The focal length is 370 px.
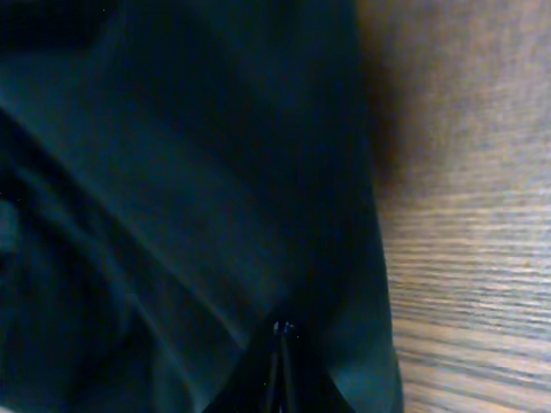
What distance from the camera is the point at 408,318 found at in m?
0.109

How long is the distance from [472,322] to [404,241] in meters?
0.029

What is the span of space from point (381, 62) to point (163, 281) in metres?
0.103

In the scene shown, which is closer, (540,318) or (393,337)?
(540,318)

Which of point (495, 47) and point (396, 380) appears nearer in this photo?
point (495, 47)

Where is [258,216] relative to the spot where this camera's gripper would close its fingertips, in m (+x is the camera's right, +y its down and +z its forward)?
(-0.006, -0.032, 0.017)

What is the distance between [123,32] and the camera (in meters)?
0.103

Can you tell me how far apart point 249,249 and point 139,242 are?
0.143ft

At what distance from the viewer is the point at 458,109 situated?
0.250 ft

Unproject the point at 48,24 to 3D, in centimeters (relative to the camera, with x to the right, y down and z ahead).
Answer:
(-6.9, -5.5, 11.2)

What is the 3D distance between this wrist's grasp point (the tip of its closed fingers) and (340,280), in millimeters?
27

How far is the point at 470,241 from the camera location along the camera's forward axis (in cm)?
8.8

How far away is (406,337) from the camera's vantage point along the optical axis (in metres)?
0.112

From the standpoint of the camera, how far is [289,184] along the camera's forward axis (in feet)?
0.340

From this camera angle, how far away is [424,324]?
0.107 metres

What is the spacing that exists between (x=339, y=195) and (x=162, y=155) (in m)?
0.056

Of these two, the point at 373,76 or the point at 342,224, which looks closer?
the point at 373,76

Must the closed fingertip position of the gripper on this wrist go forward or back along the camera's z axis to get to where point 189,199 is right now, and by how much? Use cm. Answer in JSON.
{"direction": "forward", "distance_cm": 2.3}

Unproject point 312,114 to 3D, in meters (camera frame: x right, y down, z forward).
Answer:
(0.009, -0.023, 0.093)

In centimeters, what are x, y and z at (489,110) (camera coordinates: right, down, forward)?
(4.3, -1.9, 7.3)

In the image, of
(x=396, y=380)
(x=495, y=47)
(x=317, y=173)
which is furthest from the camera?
(x=396, y=380)

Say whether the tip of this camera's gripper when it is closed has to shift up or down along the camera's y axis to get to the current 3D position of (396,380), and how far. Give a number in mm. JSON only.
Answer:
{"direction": "down", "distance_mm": 23}

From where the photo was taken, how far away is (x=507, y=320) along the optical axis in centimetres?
9.3

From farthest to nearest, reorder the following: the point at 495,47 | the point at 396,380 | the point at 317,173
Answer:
the point at 396,380 > the point at 317,173 > the point at 495,47

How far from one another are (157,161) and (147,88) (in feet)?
0.071

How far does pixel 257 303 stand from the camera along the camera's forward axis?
0.124 m

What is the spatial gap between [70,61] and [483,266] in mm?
130
